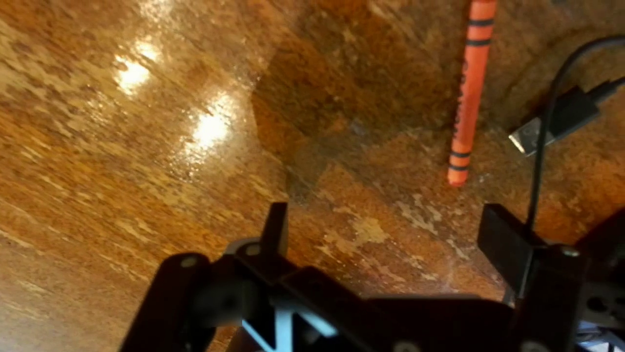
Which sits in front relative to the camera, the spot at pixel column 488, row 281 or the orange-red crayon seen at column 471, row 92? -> orange-red crayon seen at column 471, row 92
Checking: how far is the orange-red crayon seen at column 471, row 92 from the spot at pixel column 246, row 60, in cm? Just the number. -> 8.7
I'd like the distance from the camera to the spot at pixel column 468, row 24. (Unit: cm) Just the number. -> 12.7
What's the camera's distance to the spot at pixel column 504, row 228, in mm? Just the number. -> 141
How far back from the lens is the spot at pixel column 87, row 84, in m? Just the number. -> 0.141
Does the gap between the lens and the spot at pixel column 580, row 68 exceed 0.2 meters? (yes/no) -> no
